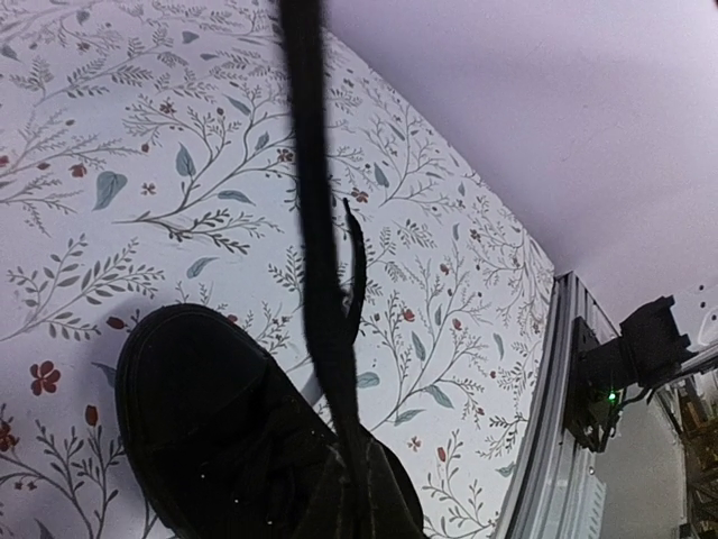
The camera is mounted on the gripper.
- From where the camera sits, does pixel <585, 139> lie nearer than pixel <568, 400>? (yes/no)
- No
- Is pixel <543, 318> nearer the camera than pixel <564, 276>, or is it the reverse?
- Pixel <543, 318>
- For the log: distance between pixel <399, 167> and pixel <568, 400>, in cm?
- About 32.0 cm
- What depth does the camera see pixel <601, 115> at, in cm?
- About 43.7 cm
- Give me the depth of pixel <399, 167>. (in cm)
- About 40.6 cm
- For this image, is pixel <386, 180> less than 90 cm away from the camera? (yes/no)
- Yes
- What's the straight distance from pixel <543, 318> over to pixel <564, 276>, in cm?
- About 20.0 cm
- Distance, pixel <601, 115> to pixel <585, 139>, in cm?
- About 4.6 cm
